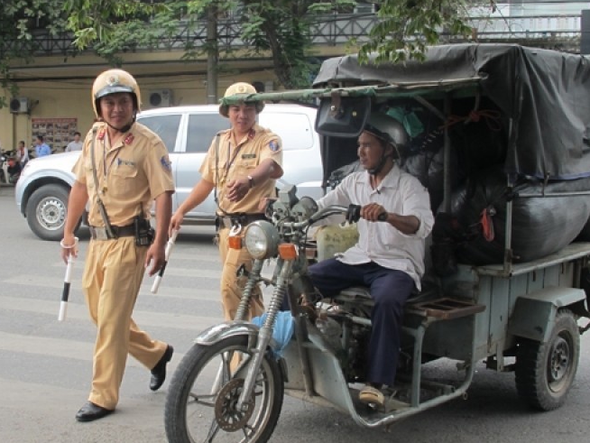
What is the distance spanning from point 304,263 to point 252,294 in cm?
30

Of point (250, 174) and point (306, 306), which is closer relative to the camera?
point (306, 306)

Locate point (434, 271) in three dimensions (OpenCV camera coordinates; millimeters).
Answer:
(809, 288, 4587)

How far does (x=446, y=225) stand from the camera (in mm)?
4744

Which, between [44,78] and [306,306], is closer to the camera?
[306,306]

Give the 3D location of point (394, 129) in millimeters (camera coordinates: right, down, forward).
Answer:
(566, -522, 4479)

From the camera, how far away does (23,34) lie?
19754mm

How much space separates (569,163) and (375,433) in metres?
1.98

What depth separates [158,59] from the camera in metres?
24.8

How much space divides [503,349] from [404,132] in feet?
4.80

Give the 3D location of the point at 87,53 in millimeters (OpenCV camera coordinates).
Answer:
(-6710, -5438, 25426)

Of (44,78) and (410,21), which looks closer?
(410,21)

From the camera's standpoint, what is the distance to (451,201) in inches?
192

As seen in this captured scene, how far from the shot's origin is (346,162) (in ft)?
18.8

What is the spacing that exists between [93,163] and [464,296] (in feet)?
7.50

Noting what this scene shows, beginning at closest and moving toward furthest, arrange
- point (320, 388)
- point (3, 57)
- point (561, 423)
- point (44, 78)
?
point (320, 388), point (561, 423), point (3, 57), point (44, 78)

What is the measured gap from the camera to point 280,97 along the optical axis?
4.19 m

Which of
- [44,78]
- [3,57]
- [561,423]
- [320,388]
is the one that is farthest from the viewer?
[44,78]

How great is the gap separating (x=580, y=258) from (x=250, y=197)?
7.51 ft

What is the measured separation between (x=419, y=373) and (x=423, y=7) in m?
2.16

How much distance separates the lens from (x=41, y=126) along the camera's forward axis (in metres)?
28.0

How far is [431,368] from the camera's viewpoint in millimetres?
5619

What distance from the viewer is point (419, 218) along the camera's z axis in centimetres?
420
